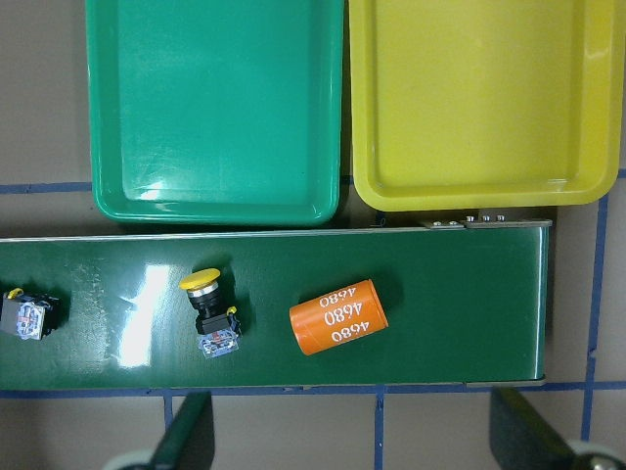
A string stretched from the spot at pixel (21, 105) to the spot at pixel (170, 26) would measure 18.1 centimetres.
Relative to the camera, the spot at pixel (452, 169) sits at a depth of 48.1 centimetres.
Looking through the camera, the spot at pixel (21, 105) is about 48.0 centimetres away.
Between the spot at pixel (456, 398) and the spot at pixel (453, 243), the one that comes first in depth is the spot at pixel (453, 243).
